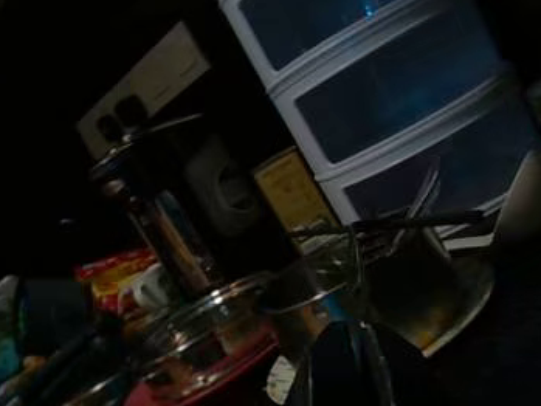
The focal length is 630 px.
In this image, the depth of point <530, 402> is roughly 11 inches.
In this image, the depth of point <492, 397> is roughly 12 inches.
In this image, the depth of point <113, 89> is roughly 44 inches.
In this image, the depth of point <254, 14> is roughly 23 inches.
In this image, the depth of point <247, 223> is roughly 32 inches.
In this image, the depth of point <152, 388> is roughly 22 inches.
